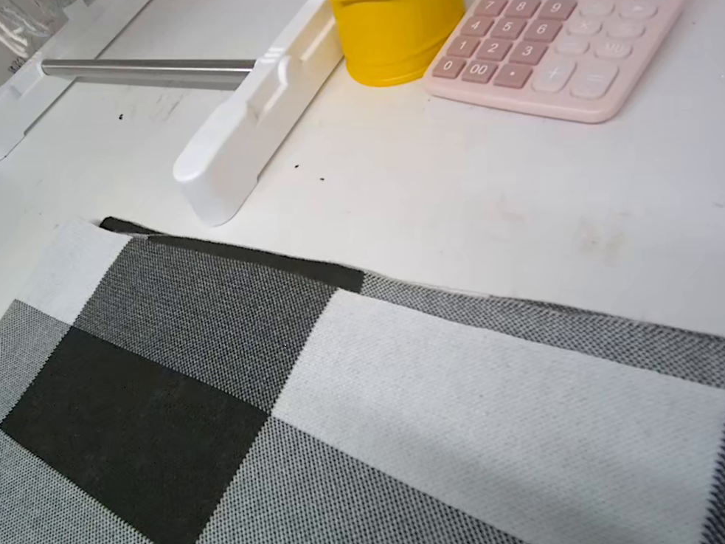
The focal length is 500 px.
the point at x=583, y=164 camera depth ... 29.5 cm
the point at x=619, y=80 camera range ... 30.6 cm
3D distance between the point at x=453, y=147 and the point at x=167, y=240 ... 19.6 cm
